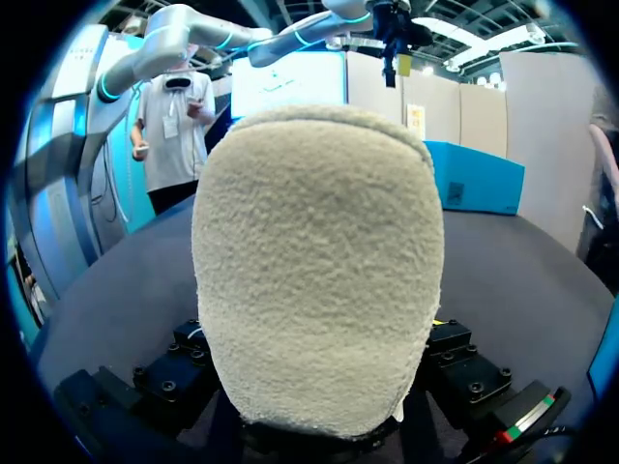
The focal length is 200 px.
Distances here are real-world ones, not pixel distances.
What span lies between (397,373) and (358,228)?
0.139ft

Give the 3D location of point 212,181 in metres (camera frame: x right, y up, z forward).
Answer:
(-0.028, 0.014, 0.044)

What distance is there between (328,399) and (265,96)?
2.01 metres

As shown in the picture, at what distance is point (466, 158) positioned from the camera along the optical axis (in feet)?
1.04

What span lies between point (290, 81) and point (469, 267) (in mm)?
1942

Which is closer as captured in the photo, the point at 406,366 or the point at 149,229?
the point at 406,366

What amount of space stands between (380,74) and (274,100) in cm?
112.2

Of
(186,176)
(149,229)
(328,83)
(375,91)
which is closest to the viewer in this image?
(149,229)

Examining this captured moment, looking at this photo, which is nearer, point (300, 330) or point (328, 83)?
point (300, 330)

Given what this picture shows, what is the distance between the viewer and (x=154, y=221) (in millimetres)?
334

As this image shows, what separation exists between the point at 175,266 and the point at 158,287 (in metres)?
0.04

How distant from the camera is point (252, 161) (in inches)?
1.61

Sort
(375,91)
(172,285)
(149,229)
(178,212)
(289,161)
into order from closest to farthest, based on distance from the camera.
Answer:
(289,161) < (172,285) < (149,229) < (178,212) < (375,91)

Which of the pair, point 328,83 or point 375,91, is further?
point 375,91

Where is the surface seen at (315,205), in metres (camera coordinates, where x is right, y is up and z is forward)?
(-0.002, 0.007, 0.041)

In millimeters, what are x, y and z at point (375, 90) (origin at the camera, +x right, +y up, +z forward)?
(528, 1487, 1614)

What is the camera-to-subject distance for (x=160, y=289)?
0.16 m

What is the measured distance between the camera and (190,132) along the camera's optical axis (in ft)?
2.52

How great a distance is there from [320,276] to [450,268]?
208mm

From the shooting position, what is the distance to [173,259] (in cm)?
20.9

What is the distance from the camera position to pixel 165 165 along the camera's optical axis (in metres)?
0.75

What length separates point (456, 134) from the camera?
1.87 meters

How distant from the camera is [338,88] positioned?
4.829 feet
